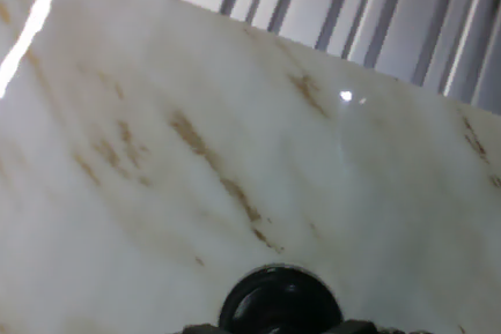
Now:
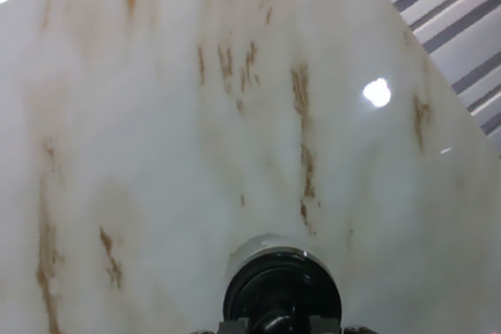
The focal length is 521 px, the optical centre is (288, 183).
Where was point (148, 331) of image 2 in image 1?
out of view
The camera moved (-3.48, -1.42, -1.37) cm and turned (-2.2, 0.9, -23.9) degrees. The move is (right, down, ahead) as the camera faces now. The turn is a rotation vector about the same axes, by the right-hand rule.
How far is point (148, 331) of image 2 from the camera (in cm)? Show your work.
Same point in image 1: out of view, so can't triangulate
Depth ≈ 37.7 cm
